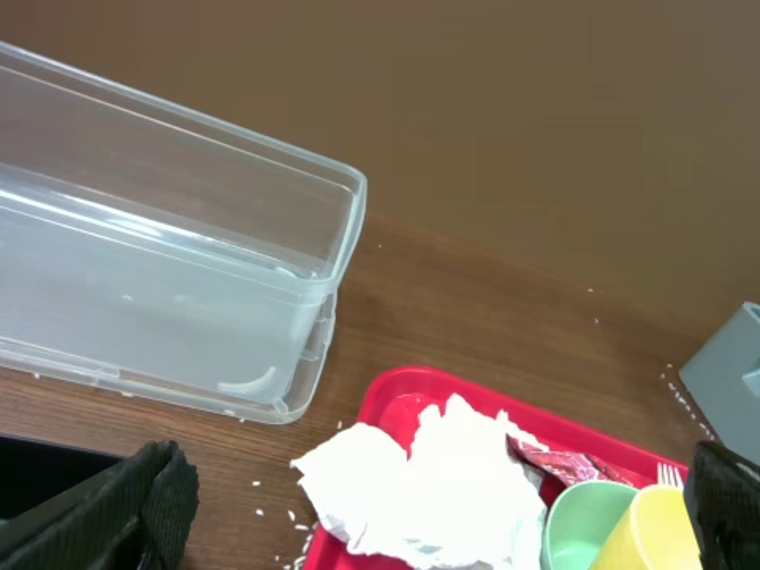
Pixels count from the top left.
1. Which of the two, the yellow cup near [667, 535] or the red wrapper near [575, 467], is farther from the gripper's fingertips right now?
The red wrapper
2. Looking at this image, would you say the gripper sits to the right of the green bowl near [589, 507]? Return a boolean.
False
